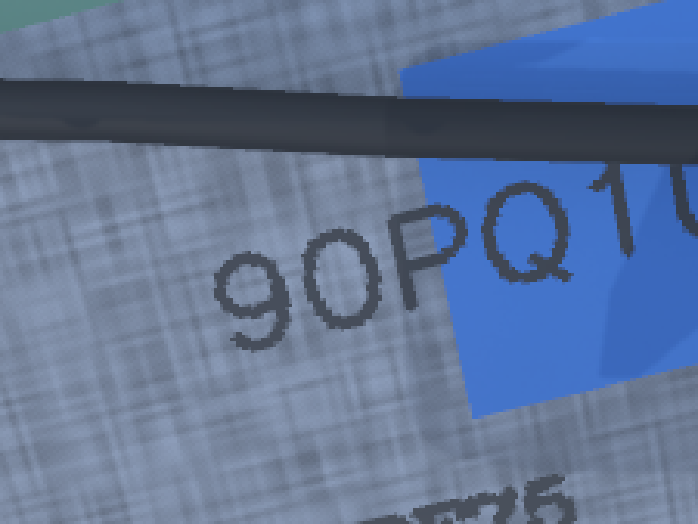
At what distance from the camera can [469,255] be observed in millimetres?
159

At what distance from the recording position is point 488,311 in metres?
0.162

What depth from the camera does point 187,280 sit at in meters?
0.154

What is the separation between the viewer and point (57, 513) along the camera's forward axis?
0.161 meters

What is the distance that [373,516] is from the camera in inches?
6.61

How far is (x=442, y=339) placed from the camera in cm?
16.2

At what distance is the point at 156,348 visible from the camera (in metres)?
0.156
